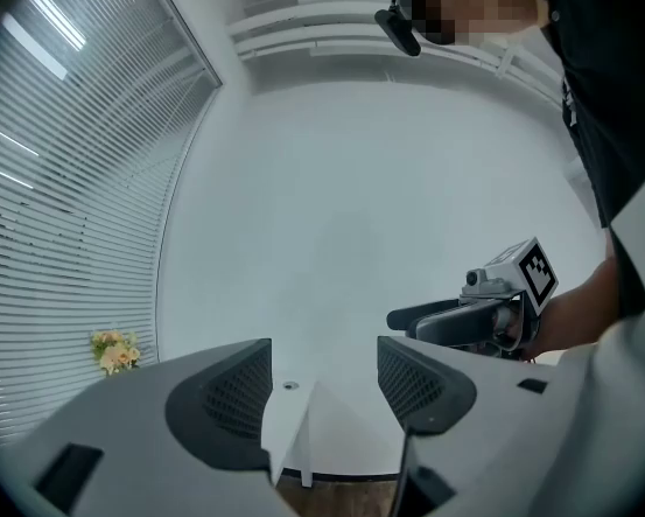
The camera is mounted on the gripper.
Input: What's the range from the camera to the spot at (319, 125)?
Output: It's about 93.3 centimeters away.
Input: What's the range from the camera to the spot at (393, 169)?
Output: It's about 82.8 centimeters away.
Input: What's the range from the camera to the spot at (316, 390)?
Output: It's about 72.0 centimeters away.
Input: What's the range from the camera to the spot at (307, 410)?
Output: It's about 52.8 centimeters away.
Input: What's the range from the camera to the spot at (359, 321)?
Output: It's about 76.3 centimeters away.
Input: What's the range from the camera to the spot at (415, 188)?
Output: It's about 79.9 centimeters away.
